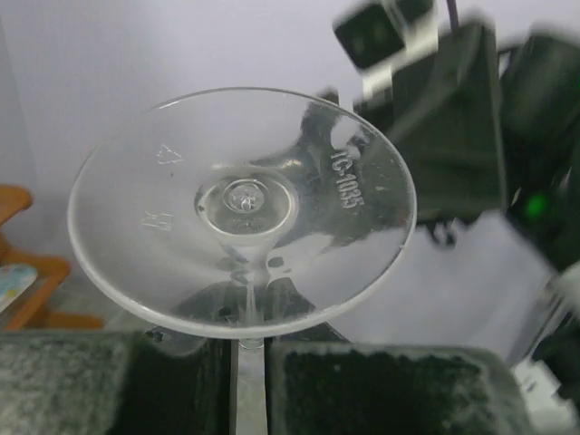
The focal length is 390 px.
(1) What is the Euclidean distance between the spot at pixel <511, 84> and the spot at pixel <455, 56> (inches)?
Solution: 3.5
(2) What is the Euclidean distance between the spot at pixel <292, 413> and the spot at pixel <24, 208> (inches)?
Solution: 27.9
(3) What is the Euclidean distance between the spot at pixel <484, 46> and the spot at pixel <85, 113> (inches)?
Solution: 27.4
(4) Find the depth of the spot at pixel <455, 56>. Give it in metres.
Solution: 0.193
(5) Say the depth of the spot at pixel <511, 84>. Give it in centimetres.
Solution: 25.5
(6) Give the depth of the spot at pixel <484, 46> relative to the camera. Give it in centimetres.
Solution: 19.2
